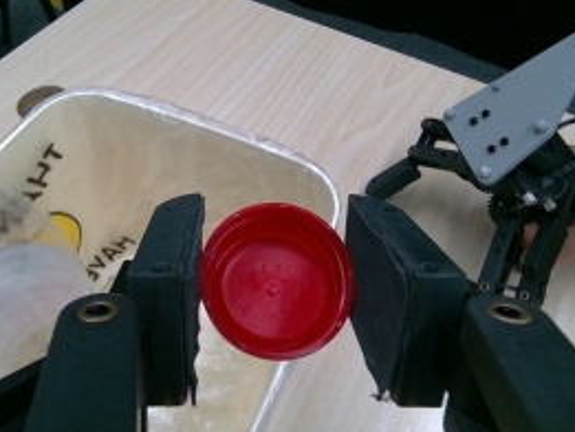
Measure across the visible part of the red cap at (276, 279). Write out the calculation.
Real span: about 3.0 cm
Opposite edges: (276, 203), (276, 360)
Apparent span = 360 - 203 = 157 px
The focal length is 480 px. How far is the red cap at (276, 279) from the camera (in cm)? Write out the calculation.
Depth = focal length * real span / apparent span = 480 * 3.0 / 157 = 9.2 cm
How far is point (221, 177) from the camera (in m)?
0.249
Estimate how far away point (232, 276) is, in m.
0.098
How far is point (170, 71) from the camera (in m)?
0.471
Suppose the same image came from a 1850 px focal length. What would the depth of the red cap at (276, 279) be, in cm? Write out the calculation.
Depth = focal length * real span / apparent span = 1850 * 3.0 / 157 = 35.4 cm
